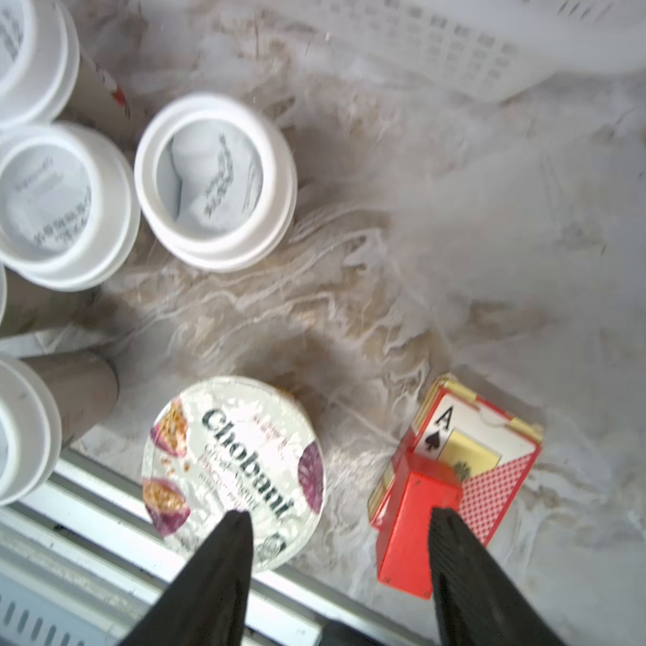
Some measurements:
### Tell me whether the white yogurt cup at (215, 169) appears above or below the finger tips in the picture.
Above

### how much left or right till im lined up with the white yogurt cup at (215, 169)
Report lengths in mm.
63 mm to the left

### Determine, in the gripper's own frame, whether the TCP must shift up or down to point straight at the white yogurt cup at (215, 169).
Up

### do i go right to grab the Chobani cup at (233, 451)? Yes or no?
No

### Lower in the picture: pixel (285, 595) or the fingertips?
Pixel (285, 595)

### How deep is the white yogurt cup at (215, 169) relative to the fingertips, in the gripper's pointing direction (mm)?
124 mm

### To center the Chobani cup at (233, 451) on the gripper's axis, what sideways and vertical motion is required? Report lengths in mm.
57 mm to the left, 51 mm down

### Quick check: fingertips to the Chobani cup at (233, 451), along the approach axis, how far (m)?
0.076 m

